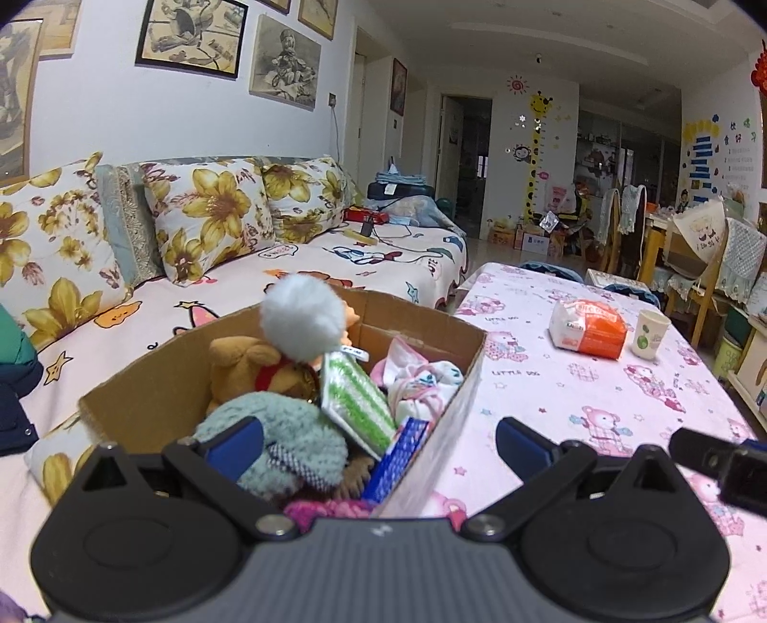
In the frame, the teal fluffy toy at (283, 431) relative to the open cardboard box at (158, 398) is on the right.
Since the open cardboard box at (158, 398) won't move, the green-striped packet at (354, 402) must go to the left in the image to meet it.
Centring the brown plush bear at (239, 357) horizontally in the photo means moving it to the right.
The vertical direction in the picture that takes the teal fluffy toy at (283, 431) to the white pom-pom at (297, 312) is up.
The open cardboard box at (158, 398) sits, compared with the white pom-pom at (297, 312), to the left in the photo.
